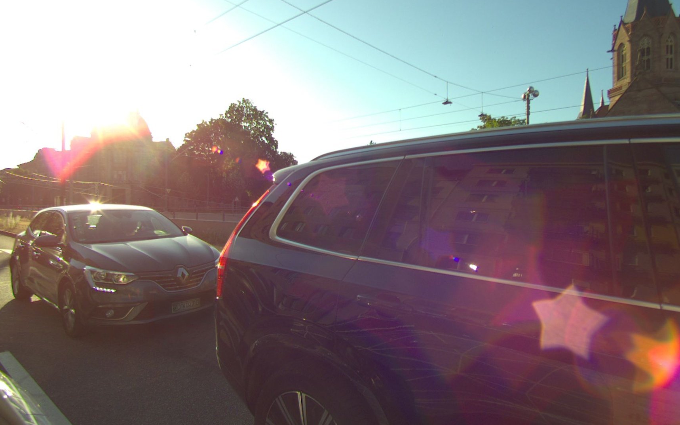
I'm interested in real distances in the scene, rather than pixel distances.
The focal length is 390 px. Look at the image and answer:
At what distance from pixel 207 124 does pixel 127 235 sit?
236 feet

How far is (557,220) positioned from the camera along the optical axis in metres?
1.38

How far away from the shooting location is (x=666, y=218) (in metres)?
1.11

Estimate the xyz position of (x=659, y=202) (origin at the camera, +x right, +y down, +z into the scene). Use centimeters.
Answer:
(95, -3, 120)

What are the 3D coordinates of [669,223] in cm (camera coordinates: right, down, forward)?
(87, 3, 106)

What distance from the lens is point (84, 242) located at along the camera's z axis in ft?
15.4

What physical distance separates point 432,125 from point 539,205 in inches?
20.1

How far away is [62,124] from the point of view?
1130 inches

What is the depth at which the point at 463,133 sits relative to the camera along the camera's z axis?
1.64 meters

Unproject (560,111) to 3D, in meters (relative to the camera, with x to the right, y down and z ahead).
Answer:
(0.79, -0.35, 1.43)

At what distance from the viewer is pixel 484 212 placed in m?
1.45

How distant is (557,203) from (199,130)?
76.5 m

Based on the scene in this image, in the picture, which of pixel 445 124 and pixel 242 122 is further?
pixel 242 122

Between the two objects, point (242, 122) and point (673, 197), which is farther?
point (242, 122)

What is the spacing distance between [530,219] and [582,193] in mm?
181

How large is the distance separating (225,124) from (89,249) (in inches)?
2542

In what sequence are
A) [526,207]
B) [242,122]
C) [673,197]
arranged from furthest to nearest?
[242,122]
[526,207]
[673,197]

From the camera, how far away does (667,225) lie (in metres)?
1.09

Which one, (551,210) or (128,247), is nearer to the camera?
(551,210)

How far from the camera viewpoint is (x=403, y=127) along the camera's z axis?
183cm

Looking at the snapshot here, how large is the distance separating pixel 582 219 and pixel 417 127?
2.26 ft

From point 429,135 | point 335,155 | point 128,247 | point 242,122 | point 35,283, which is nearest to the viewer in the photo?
point 429,135

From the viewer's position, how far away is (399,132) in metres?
1.85
